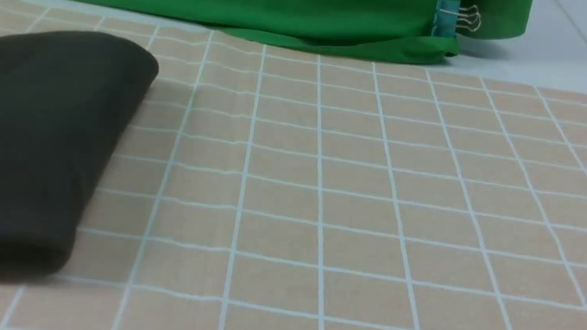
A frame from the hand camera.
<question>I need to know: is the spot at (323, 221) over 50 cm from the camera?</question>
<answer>No</answer>
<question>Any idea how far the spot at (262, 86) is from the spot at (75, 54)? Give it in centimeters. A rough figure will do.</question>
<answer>They're about 15 cm apart.</answer>
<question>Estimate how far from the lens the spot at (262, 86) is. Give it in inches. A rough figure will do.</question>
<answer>Around 22 in.</answer>
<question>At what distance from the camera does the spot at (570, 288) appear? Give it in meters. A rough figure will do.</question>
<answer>0.38 m or so.</answer>
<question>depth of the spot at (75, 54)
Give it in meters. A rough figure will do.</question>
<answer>Looks like 0.48 m.</answer>
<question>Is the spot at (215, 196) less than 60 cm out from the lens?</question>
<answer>Yes</answer>
